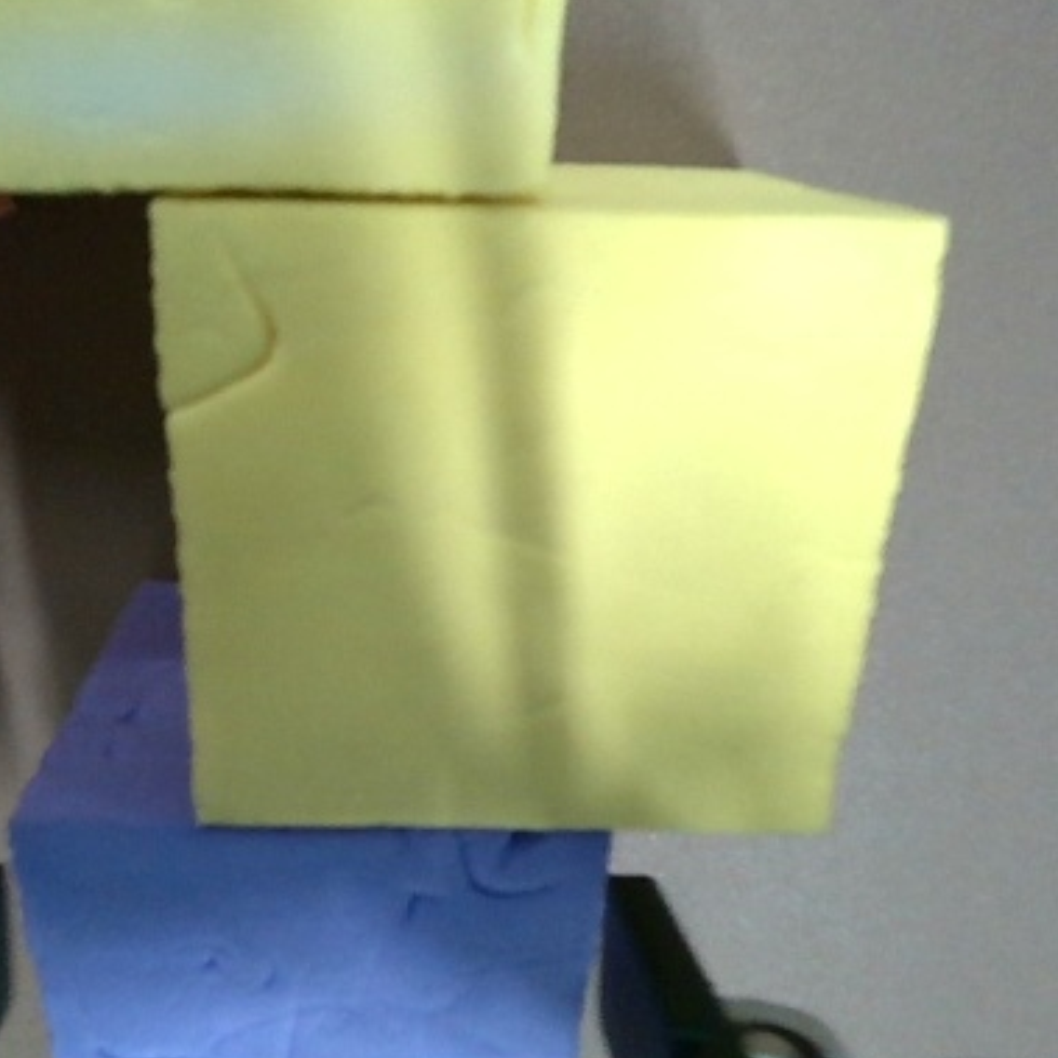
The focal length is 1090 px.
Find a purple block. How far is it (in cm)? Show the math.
Location: (314, 992)
Edges: (15, 884), (609, 884)
Apparent size = 609 − 15 = 594 px
Physical size ≈ 6.2 cm
Depth = focal length × physical size ÷ apparent size = 1090 × 6.2 ÷ 594 = 11.4 cm
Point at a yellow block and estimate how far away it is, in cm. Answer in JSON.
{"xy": [534, 520], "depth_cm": 9.3}
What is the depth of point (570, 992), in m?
0.12
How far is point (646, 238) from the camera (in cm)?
8.4
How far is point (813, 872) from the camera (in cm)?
17.8
